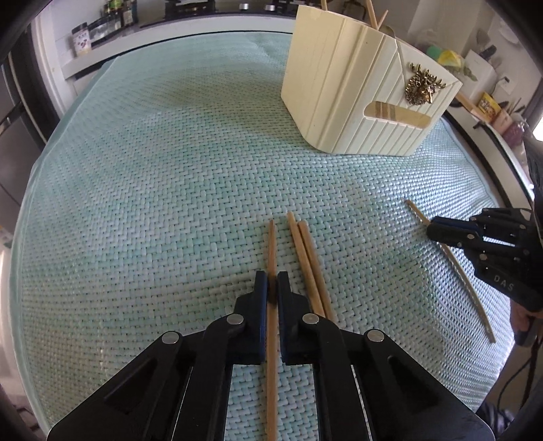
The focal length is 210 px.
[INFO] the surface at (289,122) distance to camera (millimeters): 207
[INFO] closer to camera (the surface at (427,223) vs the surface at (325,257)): surface at (325,257)
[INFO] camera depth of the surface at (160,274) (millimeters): 121
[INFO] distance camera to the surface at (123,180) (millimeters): 149
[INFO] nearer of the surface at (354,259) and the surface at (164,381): surface at (164,381)
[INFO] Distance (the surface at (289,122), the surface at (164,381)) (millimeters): 233
